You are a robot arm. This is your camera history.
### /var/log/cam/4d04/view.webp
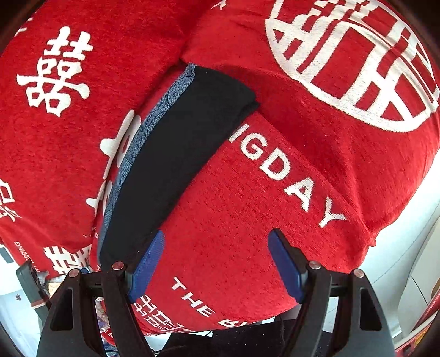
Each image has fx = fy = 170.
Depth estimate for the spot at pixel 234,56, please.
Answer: It's 19.9 cm away.
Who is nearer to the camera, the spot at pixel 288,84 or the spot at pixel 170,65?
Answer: Closer: the spot at pixel 288,84
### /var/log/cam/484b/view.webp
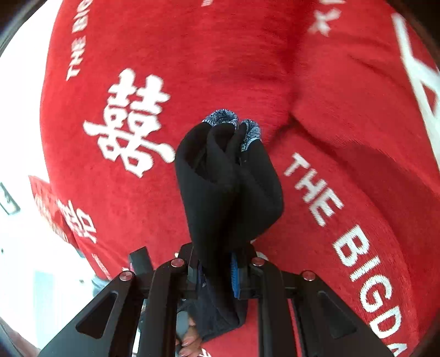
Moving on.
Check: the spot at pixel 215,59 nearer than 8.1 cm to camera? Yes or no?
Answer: no
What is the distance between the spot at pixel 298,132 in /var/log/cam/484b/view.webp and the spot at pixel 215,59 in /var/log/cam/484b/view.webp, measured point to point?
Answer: About 16.3 cm apart.
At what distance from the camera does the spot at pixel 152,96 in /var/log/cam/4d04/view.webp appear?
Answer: 29.5 cm from the camera.
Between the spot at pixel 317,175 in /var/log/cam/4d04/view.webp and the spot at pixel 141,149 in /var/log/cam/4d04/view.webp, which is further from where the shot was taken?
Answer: The spot at pixel 141,149 in /var/log/cam/4d04/view.webp is the farther one.
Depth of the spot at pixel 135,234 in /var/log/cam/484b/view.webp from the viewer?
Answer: The depth is 44.5 cm.
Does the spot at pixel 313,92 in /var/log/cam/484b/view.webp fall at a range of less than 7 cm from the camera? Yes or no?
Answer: no
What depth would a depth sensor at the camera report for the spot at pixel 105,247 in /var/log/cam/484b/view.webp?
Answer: I'd estimate 53.9 cm.
